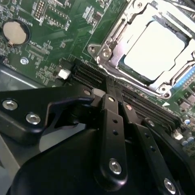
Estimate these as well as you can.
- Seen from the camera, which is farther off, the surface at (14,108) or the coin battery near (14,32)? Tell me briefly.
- It's the coin battery near (14,32).
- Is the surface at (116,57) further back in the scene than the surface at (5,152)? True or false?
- true
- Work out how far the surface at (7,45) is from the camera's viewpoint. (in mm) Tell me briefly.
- Looks like 153 millimetres.
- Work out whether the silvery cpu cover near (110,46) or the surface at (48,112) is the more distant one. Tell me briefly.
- The silvery cpu cover near (110,46) lies farther out.
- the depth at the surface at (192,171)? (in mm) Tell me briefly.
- Looks like 84 millimetres.
